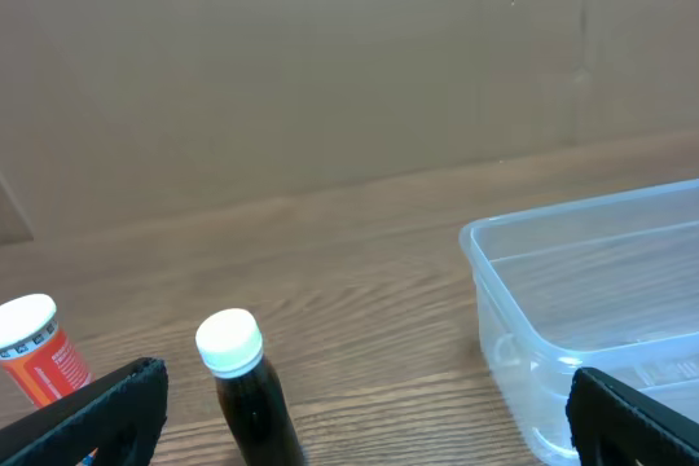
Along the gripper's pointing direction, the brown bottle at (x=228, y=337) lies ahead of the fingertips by 89 mm.
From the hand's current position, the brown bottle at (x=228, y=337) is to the left.
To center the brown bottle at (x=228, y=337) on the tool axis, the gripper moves 67 mm left and 61 mm down.
